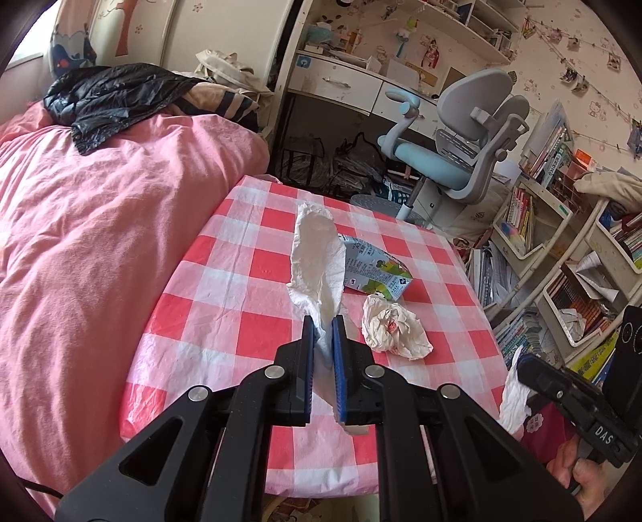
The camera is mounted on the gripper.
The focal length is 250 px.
Operator: how much further is the point at (218, 113) than the point at (132, 313) from the cam
Answer in centimetres.
Robot: 37.9 cm
Operator: Measure the straight-line distance from the point at (359, 145) to the point at (218, 113). Answer in centimetres.
Robot: 114.5 cm
Operator: Estimate the distance from the camera to the point at (190, 334). Answer in centimetres.
Robot: 21.2 cm
Operator: Compute the depth of the point at (193, 212) in camera coordinates. Answer in centimetres.
Robot: 32.7 cm
Operator: What's the 3D distance the point at (132, 313) to the point at (161, 335), in centimetres?
Robot: 4.0 cm
Operator: The point at (288, 338) is how far from the point at (190, 334), in centimetres?
Robot: 10.2 cm
Operator: Judge whether the point at (161, 335) lies more than 10 cm away from the camera. (yes/no)
Robot: yes
Operator: Looking at this photo, what's the depth of the point at (288, 338), in centimetres?
Robot: 25.2 cm
